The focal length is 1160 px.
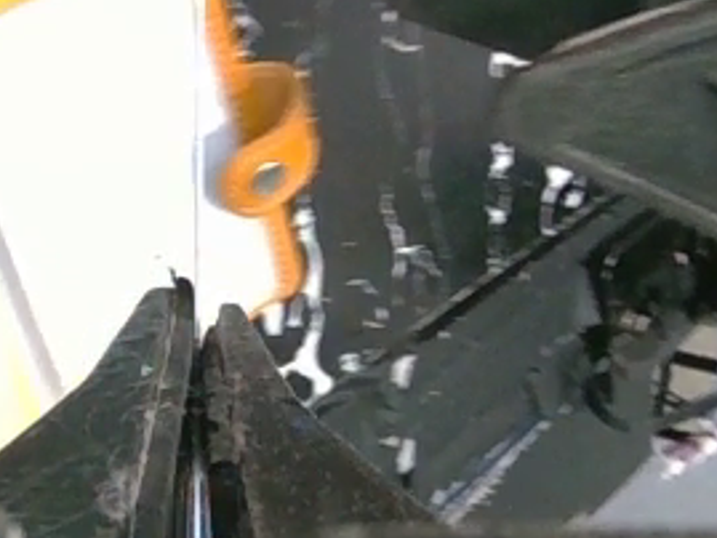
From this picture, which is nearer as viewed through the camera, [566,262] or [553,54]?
[553,54]

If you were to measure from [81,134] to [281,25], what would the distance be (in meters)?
0.08

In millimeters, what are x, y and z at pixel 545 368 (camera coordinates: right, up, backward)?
(71, -38, -464)

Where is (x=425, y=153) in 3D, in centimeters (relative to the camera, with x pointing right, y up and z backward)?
(2.1, 3.8, -37.5)

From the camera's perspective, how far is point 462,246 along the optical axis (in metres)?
0.40

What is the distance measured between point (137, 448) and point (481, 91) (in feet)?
1.05

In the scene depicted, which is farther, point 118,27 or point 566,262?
point 566,262

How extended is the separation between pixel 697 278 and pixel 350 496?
1.600 ft

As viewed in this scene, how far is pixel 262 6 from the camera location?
0.994ft

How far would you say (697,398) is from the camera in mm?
568

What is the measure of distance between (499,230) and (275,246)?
0.14 m

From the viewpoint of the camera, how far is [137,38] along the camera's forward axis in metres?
0.25

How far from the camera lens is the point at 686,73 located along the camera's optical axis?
19.6 cm

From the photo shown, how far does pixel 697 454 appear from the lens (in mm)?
597

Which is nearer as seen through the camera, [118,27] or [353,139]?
[118,27]

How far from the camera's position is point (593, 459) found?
1.664ft

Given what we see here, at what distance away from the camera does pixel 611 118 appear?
0.20 meters

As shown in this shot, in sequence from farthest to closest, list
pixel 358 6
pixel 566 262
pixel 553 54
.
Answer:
1. pixel 566 262
2. pixel 358 6
3. pixel 553 54

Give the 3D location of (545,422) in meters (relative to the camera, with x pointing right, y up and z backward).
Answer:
(0.071, -0.059, -0.470)

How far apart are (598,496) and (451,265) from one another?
17.1cm

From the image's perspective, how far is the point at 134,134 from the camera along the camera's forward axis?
10.20 inches

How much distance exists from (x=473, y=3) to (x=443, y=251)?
15.3cm

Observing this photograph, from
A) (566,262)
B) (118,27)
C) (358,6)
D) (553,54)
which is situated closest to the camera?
(553,54)
